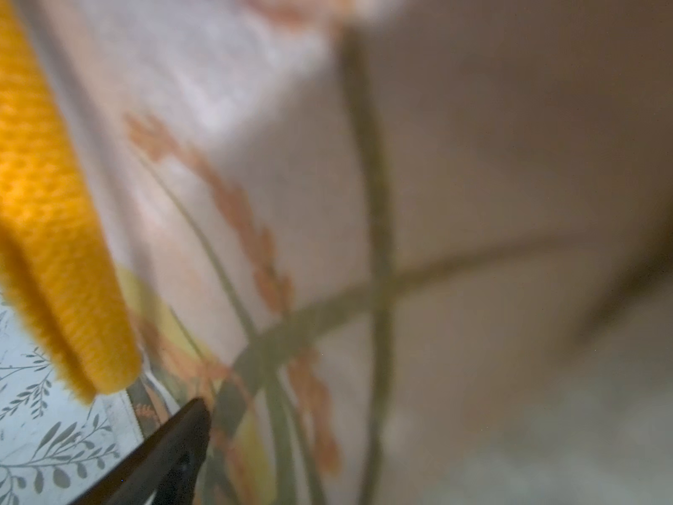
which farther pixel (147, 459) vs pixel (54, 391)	Pixel (54, 391).
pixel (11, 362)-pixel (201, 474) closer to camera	Pixel (201, 474).
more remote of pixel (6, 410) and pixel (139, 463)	Pixel (6, 410).
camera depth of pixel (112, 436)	18.1 cm.
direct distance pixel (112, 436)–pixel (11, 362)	10.0 cm.
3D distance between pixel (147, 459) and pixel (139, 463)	0.2 cm.
